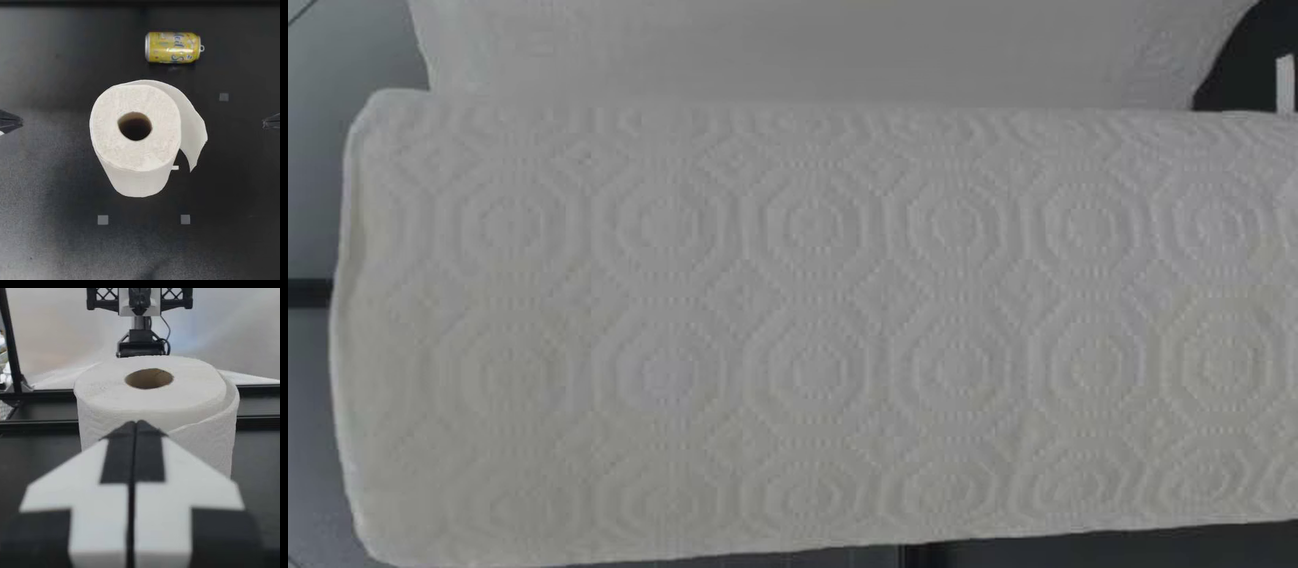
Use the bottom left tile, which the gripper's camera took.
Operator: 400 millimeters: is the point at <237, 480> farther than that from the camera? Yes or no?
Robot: yes
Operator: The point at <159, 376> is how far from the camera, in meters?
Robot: 0.344
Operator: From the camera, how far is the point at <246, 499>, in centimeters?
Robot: 59.8
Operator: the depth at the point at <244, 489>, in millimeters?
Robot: 620
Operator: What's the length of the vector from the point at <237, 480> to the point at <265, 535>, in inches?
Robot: 5.3
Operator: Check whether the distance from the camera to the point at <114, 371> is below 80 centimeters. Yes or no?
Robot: yes
